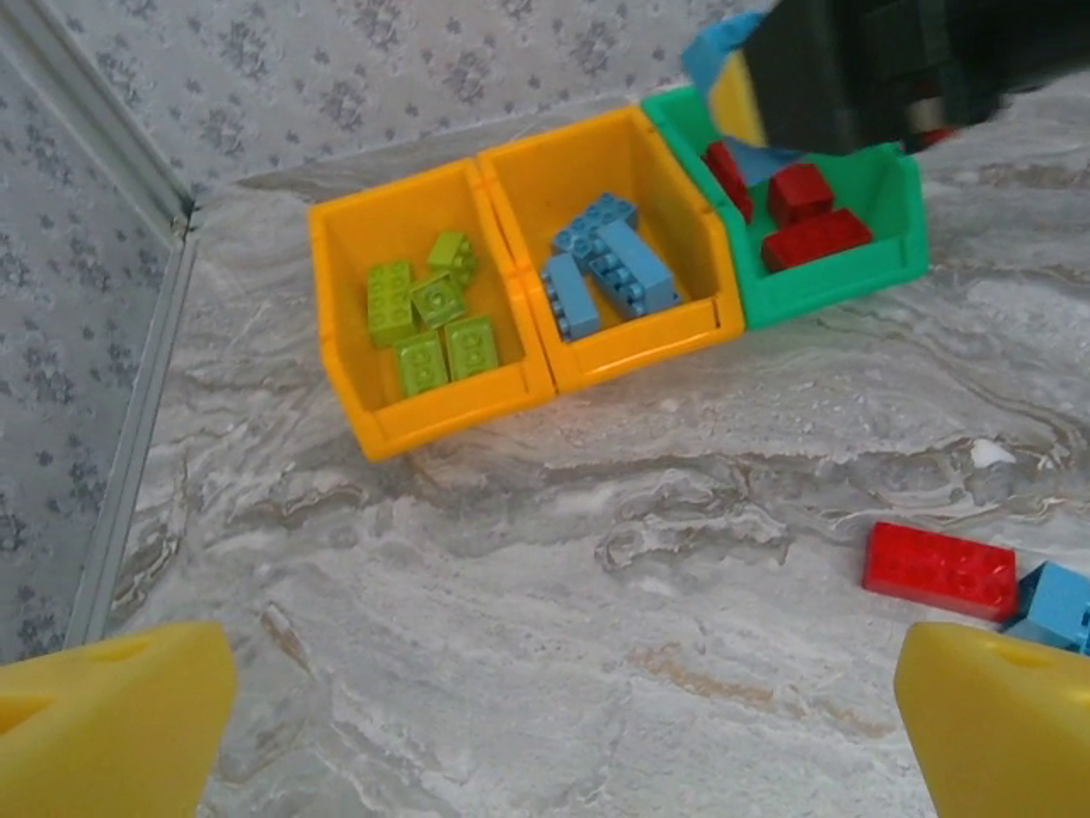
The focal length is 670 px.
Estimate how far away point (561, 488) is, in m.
0.40
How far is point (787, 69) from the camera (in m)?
0.23
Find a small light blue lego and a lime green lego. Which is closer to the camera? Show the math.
Small light blue lego: pixel (1053, 595), depth ≈ 29.7 cm
Lime green lego: pixel (470, 339), depth ≈ 45.3 cm
Compare the depths: 29.7 < 45.3
Answer: small light blue lego
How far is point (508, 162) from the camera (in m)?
0.46
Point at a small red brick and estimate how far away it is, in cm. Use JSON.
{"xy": [801, 195], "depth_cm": 45.3}
